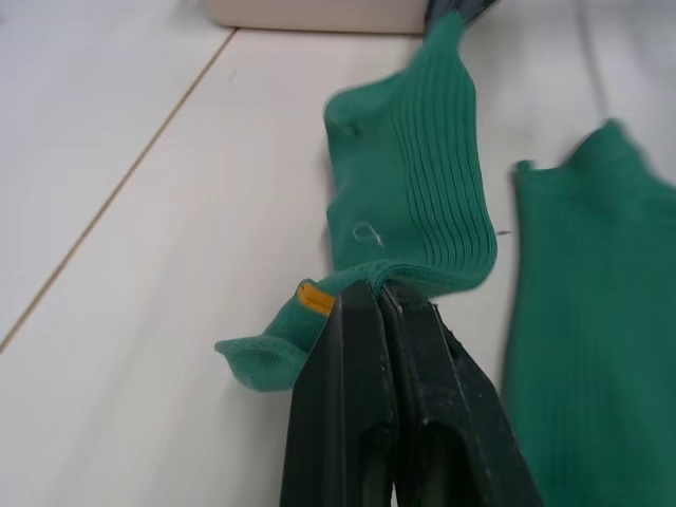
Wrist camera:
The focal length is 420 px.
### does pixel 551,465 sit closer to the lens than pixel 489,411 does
no

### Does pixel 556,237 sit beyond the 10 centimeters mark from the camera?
yes

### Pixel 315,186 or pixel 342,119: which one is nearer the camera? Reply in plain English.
Pixel 342,119 is closest.

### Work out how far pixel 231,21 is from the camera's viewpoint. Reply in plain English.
34.1 centimeters, roughly.

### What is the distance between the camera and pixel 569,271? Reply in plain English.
19.2 centimeters, roughly.

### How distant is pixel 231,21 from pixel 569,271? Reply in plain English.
31.7 centimeters or so.

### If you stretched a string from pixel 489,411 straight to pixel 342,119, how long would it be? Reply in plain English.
It's about 16.6 centimeters.

